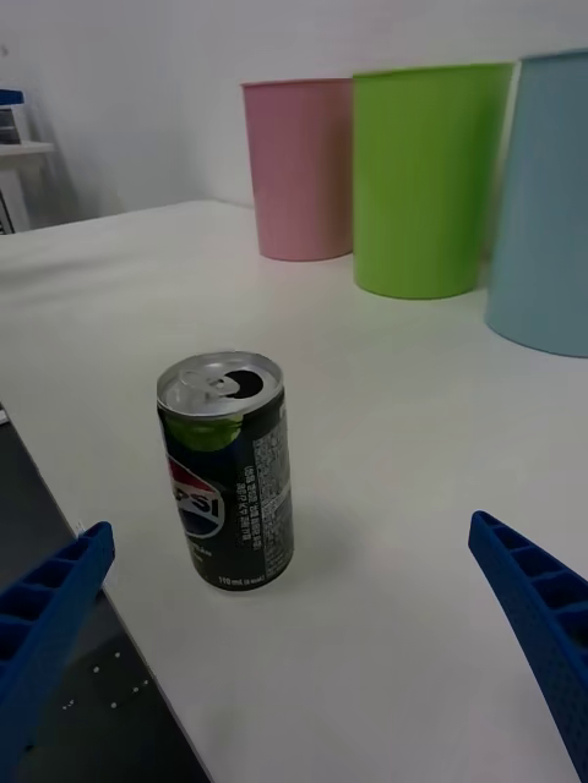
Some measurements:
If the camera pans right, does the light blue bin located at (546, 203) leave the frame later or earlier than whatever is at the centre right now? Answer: later
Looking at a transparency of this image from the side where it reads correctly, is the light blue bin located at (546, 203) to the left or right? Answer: right
